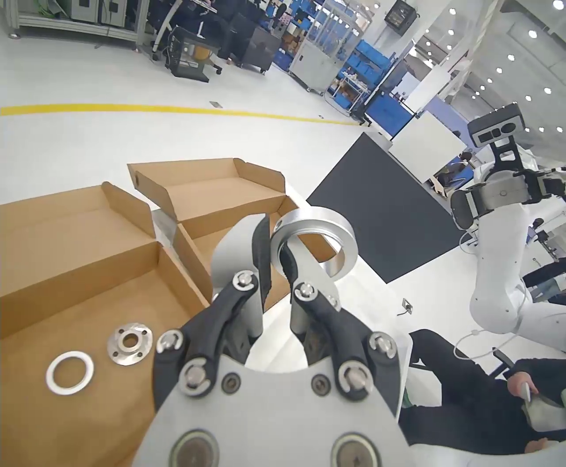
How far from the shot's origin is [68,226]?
0.343 metres

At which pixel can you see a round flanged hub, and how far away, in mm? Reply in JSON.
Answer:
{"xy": [129, 342], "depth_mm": 281}

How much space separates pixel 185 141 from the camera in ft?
5.671

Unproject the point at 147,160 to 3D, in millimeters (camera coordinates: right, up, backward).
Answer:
(-875, 519, -1410)

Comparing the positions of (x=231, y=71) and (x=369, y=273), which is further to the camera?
(x=231, y=71)

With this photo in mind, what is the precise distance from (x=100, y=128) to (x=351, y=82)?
577.4cm

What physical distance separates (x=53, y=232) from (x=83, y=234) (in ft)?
0.180

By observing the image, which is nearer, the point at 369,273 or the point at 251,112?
the point at 369,273

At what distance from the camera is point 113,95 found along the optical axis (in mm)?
1607

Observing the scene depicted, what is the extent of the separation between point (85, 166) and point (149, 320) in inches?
52.58

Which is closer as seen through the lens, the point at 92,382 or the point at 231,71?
the point at 92,382

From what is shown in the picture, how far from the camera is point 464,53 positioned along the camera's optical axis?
4.725 metres

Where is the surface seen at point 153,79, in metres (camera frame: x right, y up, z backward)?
(-1.241, 1.589, -2.029)

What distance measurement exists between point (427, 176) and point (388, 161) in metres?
0.218

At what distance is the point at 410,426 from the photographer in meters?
0.854

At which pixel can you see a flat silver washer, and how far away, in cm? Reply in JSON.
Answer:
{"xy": [70, 372], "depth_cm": 23.7}

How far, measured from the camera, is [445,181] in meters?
3.939

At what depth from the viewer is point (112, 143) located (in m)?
1.337

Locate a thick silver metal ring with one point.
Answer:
(315, 245)

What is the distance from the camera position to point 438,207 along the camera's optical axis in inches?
38.84
